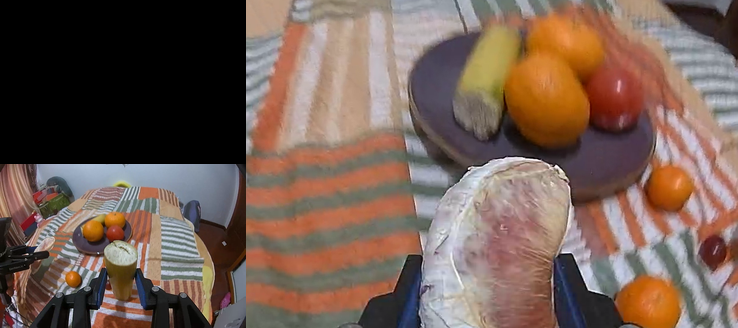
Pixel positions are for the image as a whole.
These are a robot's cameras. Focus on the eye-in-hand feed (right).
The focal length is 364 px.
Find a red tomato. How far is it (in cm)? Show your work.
Pixel: (615, 90)
Edges: (611, 64), (620, 132)
Apparent size = √((620 - 611)² + (132 - 64)²) = 69 px
Actual size ≈ 5.2 cm
Depth = focal length × actual size / apparent size = 364 × 5.2 / 69 = 27.4 cm
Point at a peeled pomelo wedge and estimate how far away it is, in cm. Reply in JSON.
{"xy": [500, 265], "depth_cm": 10.6}
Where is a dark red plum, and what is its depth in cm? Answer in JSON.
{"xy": [713, 251], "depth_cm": 21.0}
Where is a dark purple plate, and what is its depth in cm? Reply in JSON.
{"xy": [610, 158], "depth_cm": 25.0}
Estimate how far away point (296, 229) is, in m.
0.19
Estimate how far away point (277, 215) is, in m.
0.20
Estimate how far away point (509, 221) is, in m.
0.11
